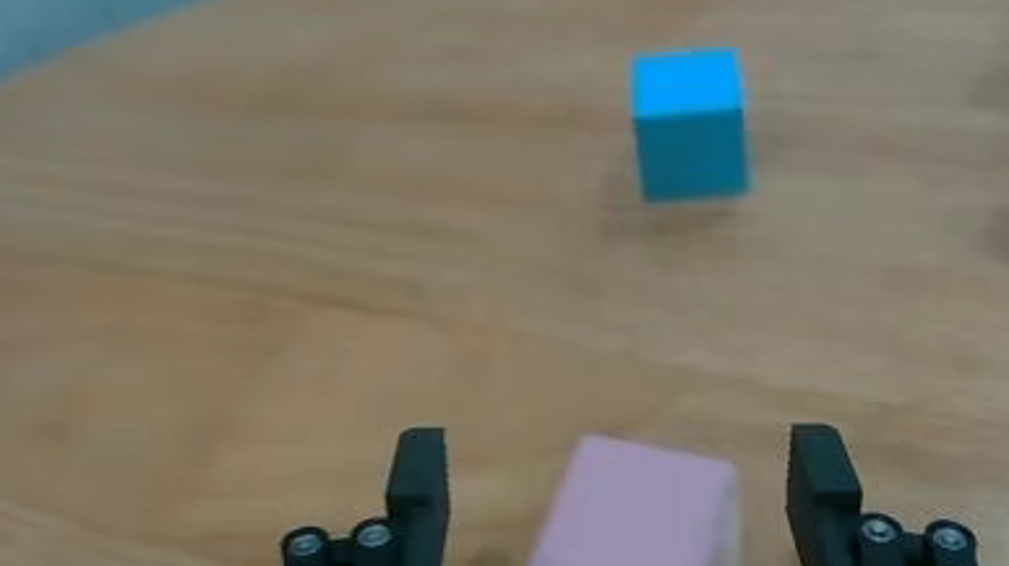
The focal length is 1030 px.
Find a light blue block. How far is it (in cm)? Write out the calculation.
Location: (684, 92)
Edge pixels: (683, 50), (696, 195)
Size in the image = √((696 - 683)² + (195 - 50)²) = 146 px
Actual size ≈ 4.1 cm
Depth = focal length · actual size / size in the image = 1030 · 4.1 / 146 = 28.9 cm
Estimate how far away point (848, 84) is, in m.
0.322
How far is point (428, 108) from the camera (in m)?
0.350
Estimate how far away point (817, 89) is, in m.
0.322
